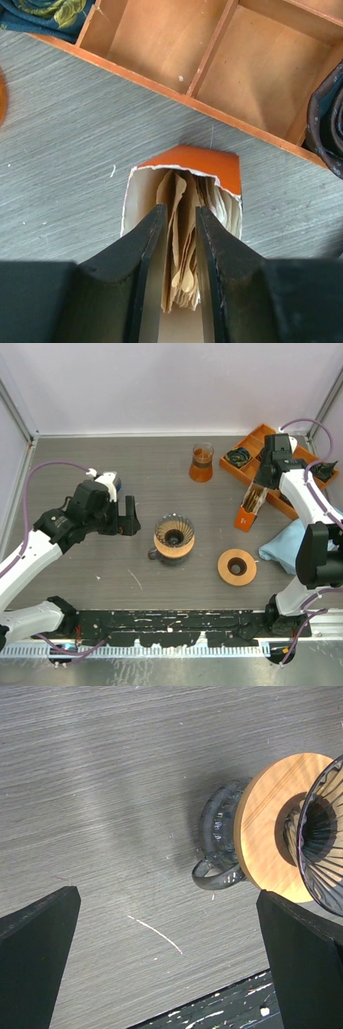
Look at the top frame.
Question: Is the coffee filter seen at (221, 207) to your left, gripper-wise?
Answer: no

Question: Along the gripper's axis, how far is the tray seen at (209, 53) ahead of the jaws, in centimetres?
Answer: approx. 11.7 centimetres

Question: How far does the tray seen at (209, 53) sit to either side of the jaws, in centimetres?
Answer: right: 2.0 centimetres

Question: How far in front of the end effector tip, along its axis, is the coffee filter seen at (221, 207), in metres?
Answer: approx. 0.005 metres

